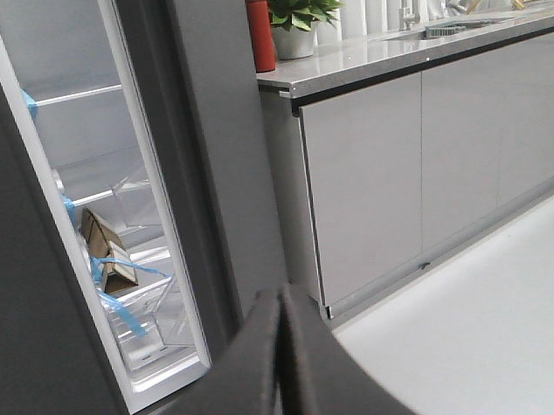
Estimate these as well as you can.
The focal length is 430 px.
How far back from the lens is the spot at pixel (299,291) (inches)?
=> The spot at pixel (299,291) sits about 4.2in away.
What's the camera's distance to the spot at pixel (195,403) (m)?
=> It's roughly 0.066m from the lens.
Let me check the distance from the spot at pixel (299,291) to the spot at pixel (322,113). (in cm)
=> It's about 110.5cm.
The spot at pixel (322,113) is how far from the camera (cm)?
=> Estimated at 117.0cm.
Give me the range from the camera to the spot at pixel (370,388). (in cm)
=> I'd say 7.1cm.
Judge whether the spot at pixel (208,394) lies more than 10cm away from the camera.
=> No.
